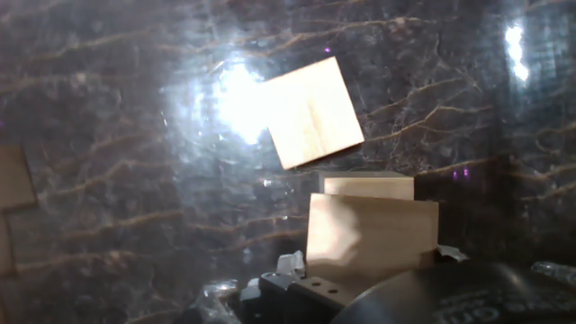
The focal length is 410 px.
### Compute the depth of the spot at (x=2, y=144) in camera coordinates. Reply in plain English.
The distance between the camera and the spot at (x=2, y=144) comes out to 32.6 cm.

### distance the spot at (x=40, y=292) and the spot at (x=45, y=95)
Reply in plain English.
A straight line from the spot at (x=40, y=292) to the spot at (x=45, y=95) would be 15.9 cm long.

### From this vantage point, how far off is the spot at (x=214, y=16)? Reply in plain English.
The distance between the lens and the spot at (x=214, y=16) is 32.4 cm.

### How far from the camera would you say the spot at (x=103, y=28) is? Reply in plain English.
The spot at (x=103, y=28) sits 32.4 cm from the camera.

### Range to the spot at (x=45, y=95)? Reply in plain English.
The range from the camera to the spot at (x=45, y=95) is 32.6 cm.

